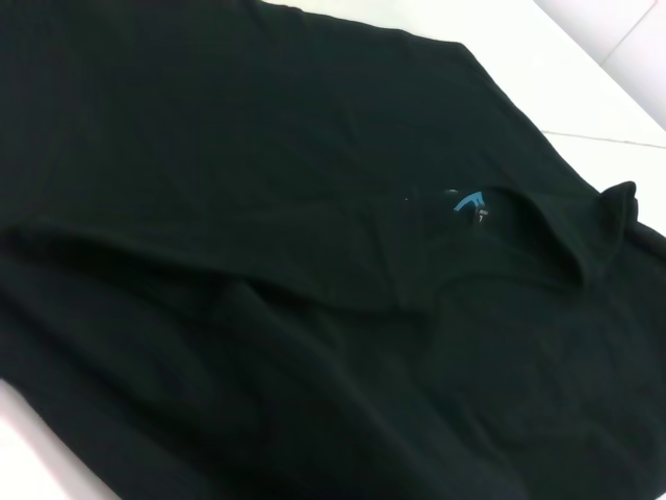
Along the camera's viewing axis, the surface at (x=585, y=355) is 0.376 meters out.
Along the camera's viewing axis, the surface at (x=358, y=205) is 0.366 meters out.
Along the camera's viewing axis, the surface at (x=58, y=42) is 0.328 meters out.
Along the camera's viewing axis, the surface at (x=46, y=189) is 0.259 meters out.
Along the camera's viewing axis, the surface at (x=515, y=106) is 0.609 meters out.
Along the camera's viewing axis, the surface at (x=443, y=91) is 0.552 meters out.
